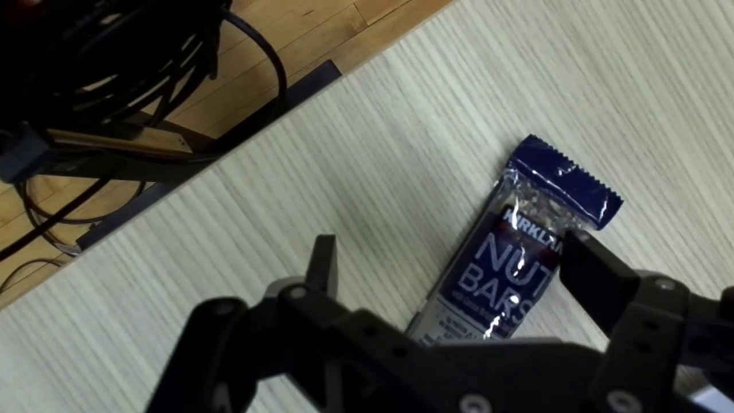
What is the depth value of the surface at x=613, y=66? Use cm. Somewhere near 19.2 centimetres.
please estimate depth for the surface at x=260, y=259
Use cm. Somewhere near 18.6 centimetres.
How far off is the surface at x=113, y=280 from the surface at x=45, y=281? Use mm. Just about 29 millimetres.
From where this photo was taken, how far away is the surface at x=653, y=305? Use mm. Close to 102 millimetres.
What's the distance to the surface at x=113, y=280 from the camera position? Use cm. The depth is 18.3 centimetres.
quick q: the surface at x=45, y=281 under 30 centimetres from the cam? Yes.
